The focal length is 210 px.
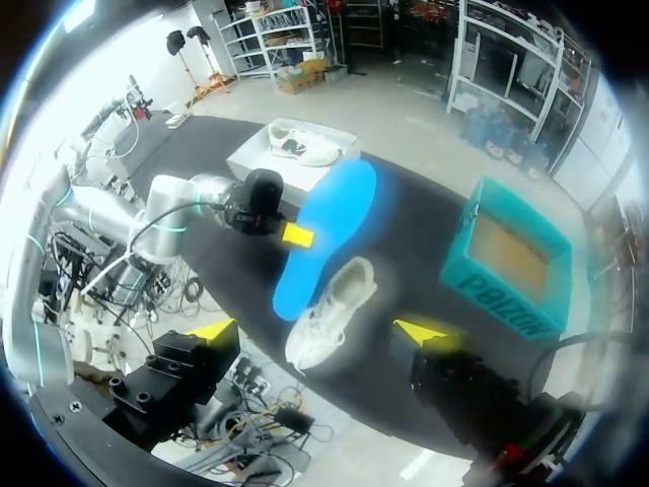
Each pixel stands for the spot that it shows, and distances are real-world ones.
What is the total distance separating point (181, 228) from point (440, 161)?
2018 millimetres

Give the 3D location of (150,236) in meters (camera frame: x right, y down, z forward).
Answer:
(-0.316, -0.017, 0.314)

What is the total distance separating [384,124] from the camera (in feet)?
6.396

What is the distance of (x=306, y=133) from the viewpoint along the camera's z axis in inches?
26.85

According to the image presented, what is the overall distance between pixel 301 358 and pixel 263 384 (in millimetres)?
818

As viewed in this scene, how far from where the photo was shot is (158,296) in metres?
1.438

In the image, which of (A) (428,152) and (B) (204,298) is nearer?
(B) (204,298)

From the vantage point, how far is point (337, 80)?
2634 mm

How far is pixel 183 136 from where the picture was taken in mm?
1100

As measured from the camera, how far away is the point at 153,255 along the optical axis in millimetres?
327

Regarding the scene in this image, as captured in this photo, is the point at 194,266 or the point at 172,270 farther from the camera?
the point at 172,270

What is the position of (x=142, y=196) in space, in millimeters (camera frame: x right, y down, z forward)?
(-1006, -283, 899)

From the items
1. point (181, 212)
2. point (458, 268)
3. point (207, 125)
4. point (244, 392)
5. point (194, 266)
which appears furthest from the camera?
point (207, 125)

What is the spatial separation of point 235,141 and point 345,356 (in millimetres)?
1000

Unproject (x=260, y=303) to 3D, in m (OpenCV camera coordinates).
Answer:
(-0.153, 0.153, 0.538)

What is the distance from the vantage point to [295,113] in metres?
2.295

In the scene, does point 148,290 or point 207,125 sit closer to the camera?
point 207,125

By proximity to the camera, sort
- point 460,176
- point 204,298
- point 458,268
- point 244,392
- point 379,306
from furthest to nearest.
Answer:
point 460,176
point 204,298
point 244,392
point 379,306
point 458,268

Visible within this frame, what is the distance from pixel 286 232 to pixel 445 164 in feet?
6.291

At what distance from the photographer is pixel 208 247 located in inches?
25.48

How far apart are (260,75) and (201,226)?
452.6 centimetres

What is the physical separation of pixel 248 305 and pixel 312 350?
22.8 cm

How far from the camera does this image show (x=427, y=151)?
1696 millimetres
